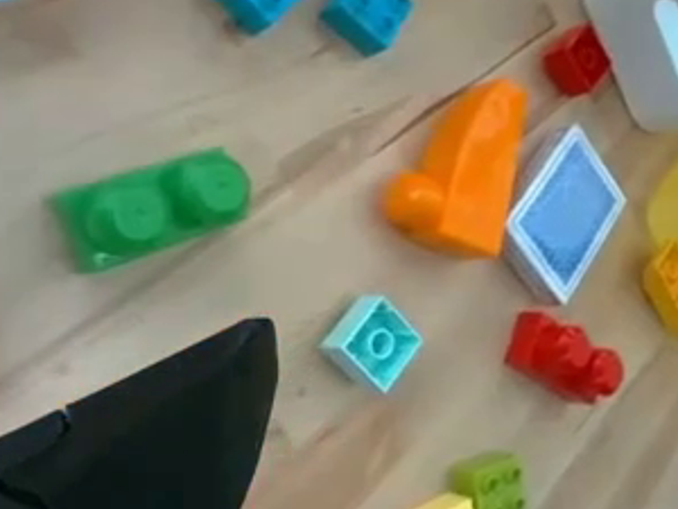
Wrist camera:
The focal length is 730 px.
Depth reading at the point at (310, 365)?
A: 34.6 centimetres
B: 17.3 centimetres
C: 8.7 centimetres
A: 34.6 centimetres

Compare the depth of the point at (475, 84) and the point at (227, 277). Which is farther?
A: the point at (227, 277)
B: the point at (475, 84)
B: the point at (475, 84)

How far would I have to move to get from the point at (227, 277) to the point at (322, 209) in a straight line?
A: 8.7 centimetres
B: 5.5 centimetres
C: 3.5 centimetres
D: 13.7 centimetres
B: 5.5 centimetres

What's the z-distance of the point at (577, 315) from the camera?
A: 31.1 centimetres
B: 43.9 centimetres
B: 43.9 centimetres

Less than 35 centimetres between the lens and the point at (118, 254)?
A: Yes
B: No
A: Yes

Camera distance of the point at (430, 78)?
A: 10.2 centimetres
B: 20.0 centimetres
C: 38.9 centimetres
C: 38.9 centimetres

